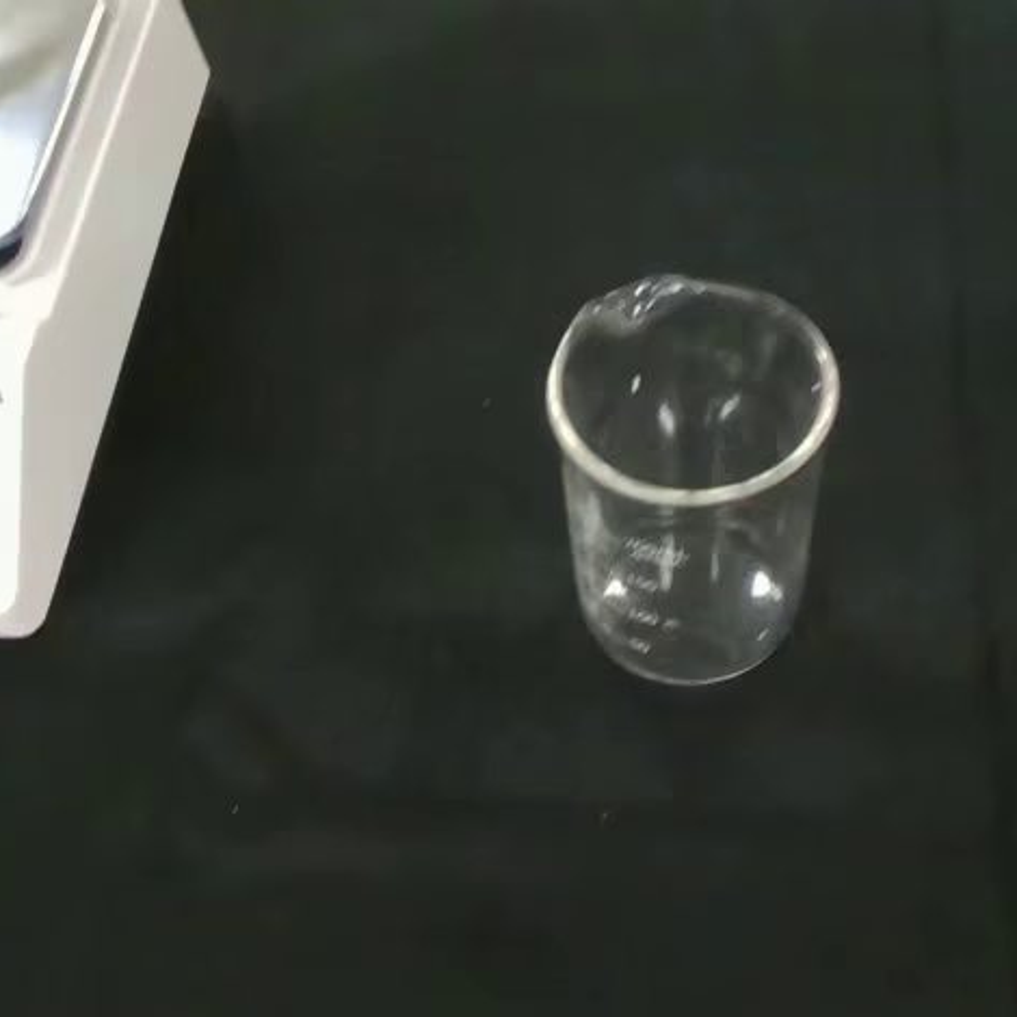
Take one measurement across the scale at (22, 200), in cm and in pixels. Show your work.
Physical span ~ 17.7 cm
Edges: (42, 55), (42, 622)
Span in pixels = 622 - 55 = 567 px
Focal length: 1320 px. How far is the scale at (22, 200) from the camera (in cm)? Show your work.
Distance from the camera = focal length * physical span / span in pixels = 1320 * 17.7 / 567 = 41.2 cm
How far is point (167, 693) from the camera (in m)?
0.386
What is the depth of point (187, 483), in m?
0.421
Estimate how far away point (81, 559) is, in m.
0.410
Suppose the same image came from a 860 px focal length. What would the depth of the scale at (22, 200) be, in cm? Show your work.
Distance from the camera = focal length * physical span / span in pixels = 860 * 17.7 / 567 = 26.8 cm
